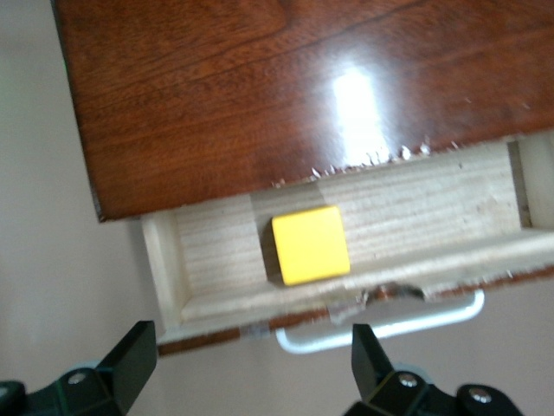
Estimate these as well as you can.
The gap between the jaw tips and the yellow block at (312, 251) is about 8.9 cm.
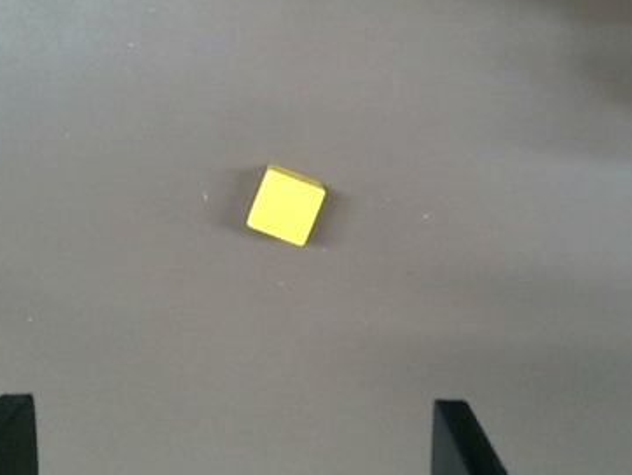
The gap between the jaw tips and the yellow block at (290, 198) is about 37.9 cm.
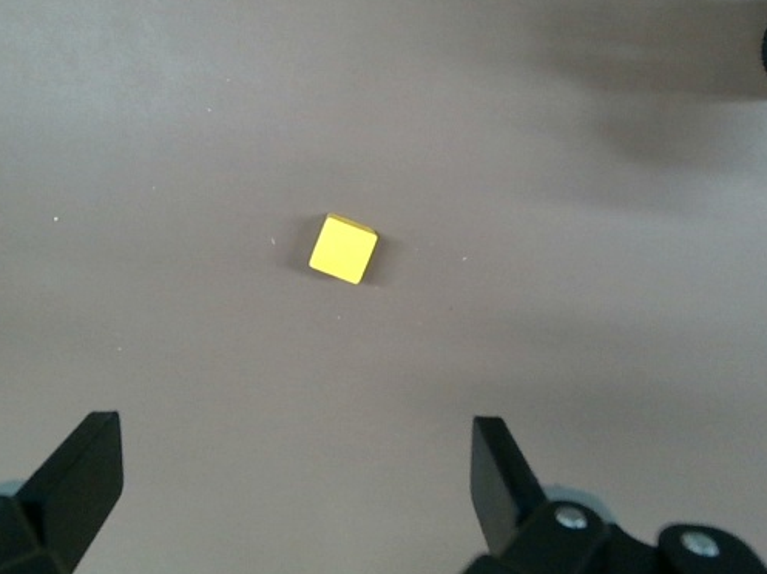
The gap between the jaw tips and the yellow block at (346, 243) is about 38.8 cm.
